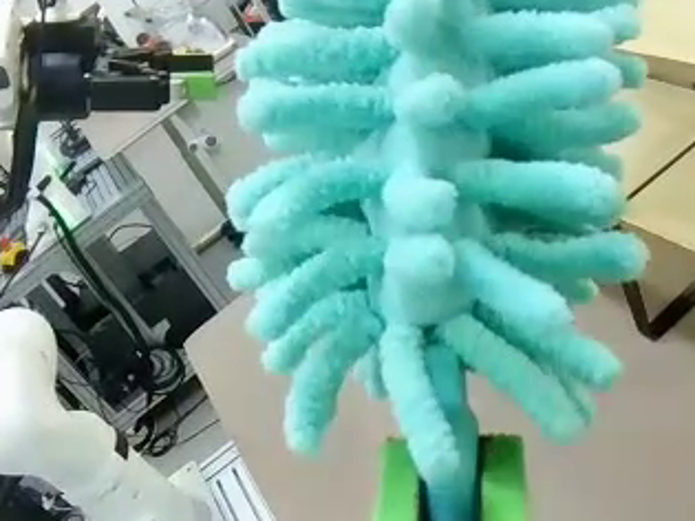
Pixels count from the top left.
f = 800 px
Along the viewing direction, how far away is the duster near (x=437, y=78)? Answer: Its depth is about 111mm.
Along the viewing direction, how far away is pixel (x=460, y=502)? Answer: Its depth is about 120mm.
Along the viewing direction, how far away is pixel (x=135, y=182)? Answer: Its depth is about 2353mm.
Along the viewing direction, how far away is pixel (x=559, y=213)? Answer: Its depth is about 114mm.
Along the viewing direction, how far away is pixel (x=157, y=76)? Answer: Its depth is about 642mm.
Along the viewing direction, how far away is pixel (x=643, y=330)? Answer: Its depth is about 759mm.
